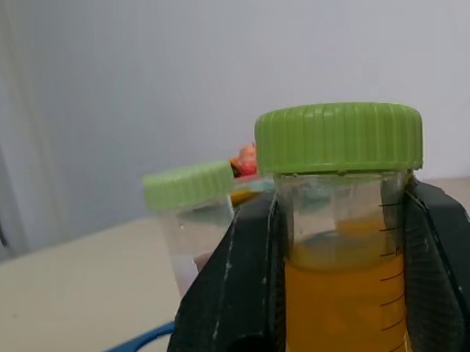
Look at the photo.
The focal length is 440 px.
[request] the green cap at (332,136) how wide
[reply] 1.2 cm
